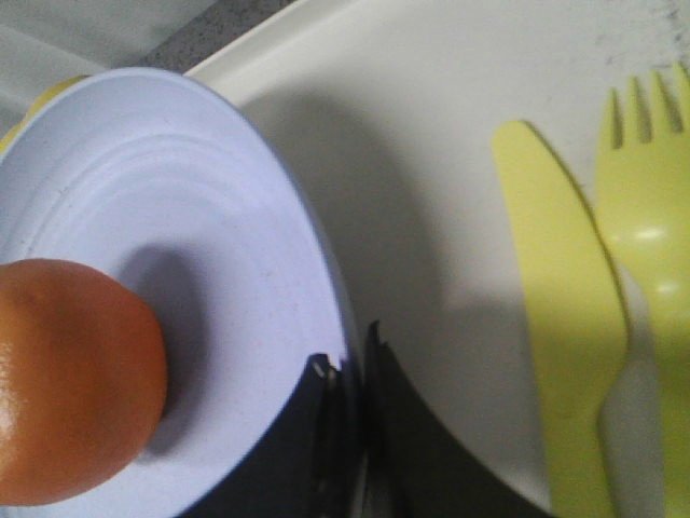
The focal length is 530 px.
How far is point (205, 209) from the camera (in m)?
0.17
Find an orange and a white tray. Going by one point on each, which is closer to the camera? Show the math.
Orange: pixel (82, 355), depth ≈ 14.7 cm
White tray: pixel (382, 97), depth ≈ 19.6 cm
Depths: 14.7 < 19.6
Closer to the camera: orange
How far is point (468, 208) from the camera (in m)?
0.16
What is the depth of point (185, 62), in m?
0.32
